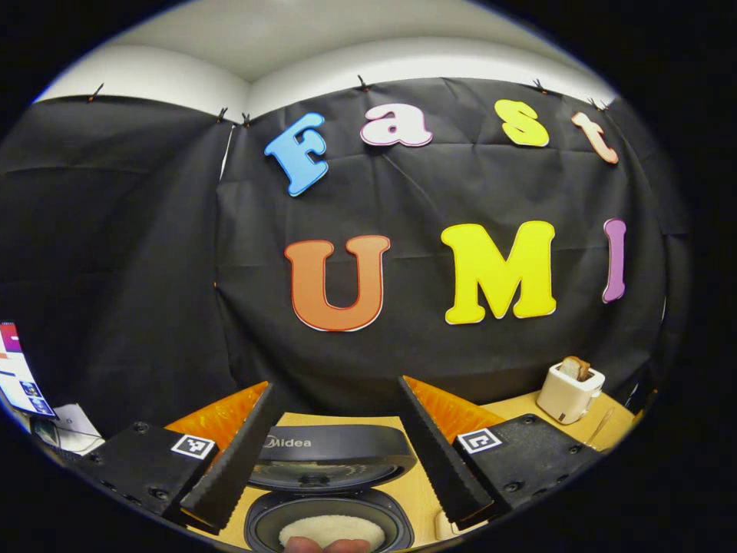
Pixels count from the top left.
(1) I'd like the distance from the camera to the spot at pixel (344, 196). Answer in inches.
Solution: 27.8 inches.
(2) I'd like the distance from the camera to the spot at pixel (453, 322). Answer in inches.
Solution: 24.2 inches.
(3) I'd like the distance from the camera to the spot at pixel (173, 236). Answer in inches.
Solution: 23.0 inches.
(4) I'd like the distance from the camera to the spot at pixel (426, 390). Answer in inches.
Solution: 4.9 inches.
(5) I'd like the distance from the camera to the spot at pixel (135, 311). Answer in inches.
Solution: 18.0 inches.
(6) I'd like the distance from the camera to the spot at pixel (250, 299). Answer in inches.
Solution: 27.7 inches.
